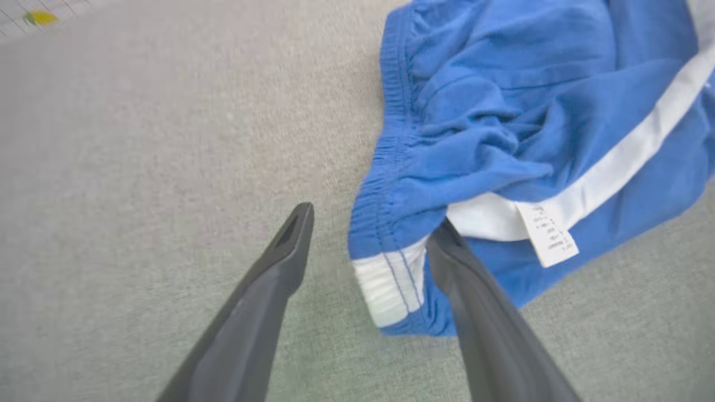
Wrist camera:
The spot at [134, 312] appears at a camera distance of 13.1cm.
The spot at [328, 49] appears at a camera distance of 20.3cm.
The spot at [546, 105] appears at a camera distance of 12.8cm.
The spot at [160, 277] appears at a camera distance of 13.8cm.
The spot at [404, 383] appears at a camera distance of 12.0cm.
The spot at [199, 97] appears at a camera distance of 18.8cm.
